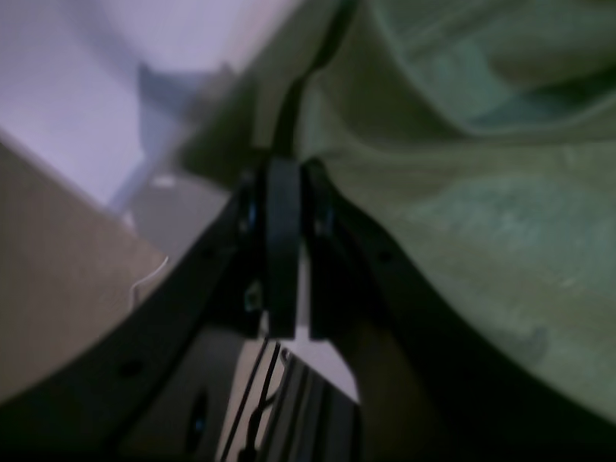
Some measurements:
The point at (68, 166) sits 7 inches from the camera.
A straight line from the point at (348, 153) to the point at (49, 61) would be 5 inches long.
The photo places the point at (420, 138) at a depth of 5 inches.
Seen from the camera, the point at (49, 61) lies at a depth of 6 inches.
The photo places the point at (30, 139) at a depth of 7 inches.
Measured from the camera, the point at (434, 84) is 5 inches away.
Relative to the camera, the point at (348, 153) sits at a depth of 6 inches.
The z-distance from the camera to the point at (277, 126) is 6 inches.
